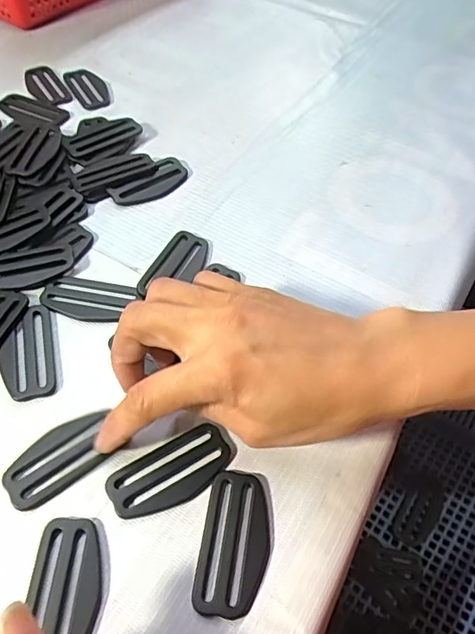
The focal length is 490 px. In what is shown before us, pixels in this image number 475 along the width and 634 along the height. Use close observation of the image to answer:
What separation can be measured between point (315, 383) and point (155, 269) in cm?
15.1

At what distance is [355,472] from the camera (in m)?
0.240

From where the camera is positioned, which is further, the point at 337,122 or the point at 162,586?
the point at 337,122

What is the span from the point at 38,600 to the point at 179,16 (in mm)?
537

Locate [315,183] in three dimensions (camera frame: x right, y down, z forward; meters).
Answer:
(0.058, -0.100, 0.370)

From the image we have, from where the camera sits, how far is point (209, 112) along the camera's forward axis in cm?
41.2

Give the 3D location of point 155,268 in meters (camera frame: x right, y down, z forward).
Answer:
(-0.052, -0.031, 0.312)

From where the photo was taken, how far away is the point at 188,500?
23.1 centimetres

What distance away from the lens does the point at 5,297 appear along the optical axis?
289mm

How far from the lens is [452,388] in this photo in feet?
0.675

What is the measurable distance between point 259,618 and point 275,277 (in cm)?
18.5

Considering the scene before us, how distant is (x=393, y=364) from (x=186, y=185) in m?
0.217

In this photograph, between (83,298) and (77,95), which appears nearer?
(83,298)

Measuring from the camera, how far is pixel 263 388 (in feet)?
0.643

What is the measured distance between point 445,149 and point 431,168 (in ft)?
0.107

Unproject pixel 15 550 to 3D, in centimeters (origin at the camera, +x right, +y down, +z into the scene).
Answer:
(-9.6, 10.1, 21.5)

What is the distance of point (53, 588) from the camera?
0.203 meters

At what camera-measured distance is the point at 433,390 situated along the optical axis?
205 mm

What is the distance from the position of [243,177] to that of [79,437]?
0.729ft

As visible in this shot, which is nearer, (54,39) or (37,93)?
(37,93)

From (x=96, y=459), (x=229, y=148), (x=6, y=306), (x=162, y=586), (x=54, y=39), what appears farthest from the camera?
(x=54, y=39)

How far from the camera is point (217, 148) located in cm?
38.7

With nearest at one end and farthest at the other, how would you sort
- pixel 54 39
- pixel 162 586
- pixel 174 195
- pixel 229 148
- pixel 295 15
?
pixel 162 586 → pixel 174 195 → pixel 229 148 → pixel 54 39 → pixel 295 15
